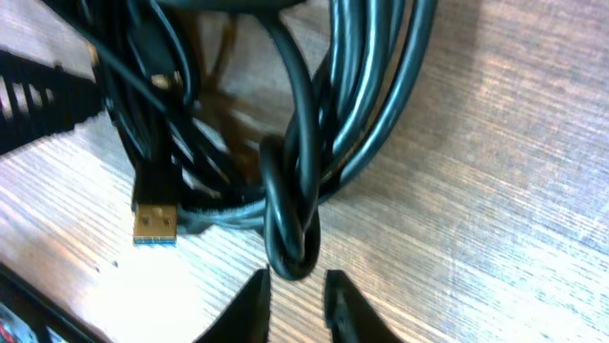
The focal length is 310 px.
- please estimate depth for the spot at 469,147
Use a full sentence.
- In this image, the depth of the spot at 469,147 is roughly 95 millimeters.
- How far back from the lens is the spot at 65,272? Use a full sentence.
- The distance from the camera to the spot at 65,272 is 278 millimeters.
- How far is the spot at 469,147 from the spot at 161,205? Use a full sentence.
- A straight line from the spot at 469,147 to the spot at 161,205 would be 112 millimeters long.
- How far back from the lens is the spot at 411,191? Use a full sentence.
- From the look of it, the spot at 411,191 is 109 millimeters from the camera.
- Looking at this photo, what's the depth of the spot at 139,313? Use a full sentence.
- Measured from the camera, the spot at 139,313 is 243 millimeters away.
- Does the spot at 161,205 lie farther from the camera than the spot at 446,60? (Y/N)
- Y
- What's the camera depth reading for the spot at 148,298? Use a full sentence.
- Seen from the camera, the spot at 148,298 lies at a depth of 226 millimeters.
